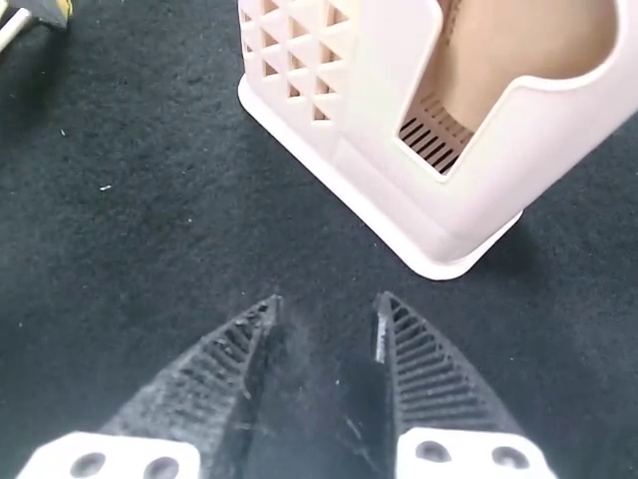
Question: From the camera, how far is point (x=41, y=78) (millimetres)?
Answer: 216

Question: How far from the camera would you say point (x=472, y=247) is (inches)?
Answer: 7.0

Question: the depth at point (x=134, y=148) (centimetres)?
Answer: 20.4

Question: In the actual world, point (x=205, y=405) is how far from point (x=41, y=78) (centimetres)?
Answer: 19.8

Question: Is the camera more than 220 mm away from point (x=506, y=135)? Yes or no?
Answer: No.

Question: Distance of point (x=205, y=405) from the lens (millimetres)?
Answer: 89

